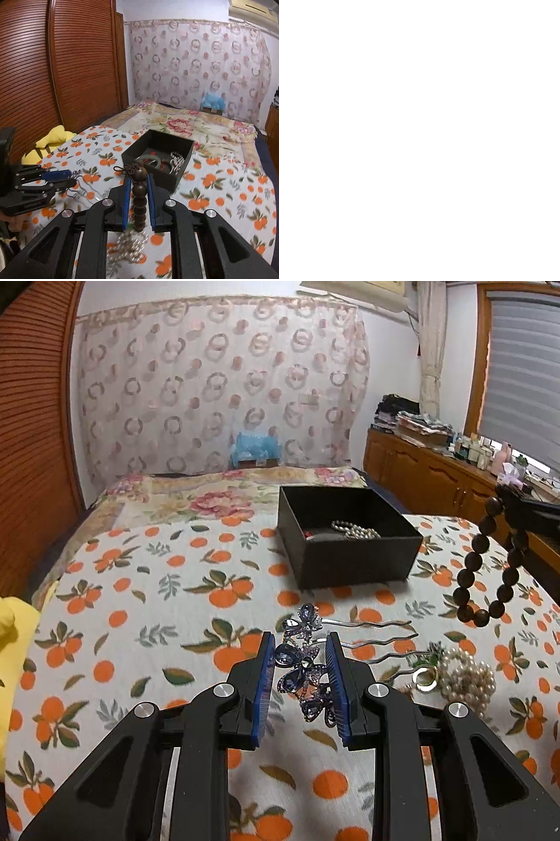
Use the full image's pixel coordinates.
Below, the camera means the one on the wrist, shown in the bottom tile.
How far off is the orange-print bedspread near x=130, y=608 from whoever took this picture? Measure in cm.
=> Roughly 22.3 centimetres from the viewpoint.
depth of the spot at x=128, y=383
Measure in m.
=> The depth is 1.395 metres.
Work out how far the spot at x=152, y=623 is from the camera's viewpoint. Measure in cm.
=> 21.1 centimetres.
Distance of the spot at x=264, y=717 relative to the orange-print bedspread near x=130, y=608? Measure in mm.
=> My estimate is 203 millimetres.
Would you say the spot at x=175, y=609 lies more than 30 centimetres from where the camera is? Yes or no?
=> no
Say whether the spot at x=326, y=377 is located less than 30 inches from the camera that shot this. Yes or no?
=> no
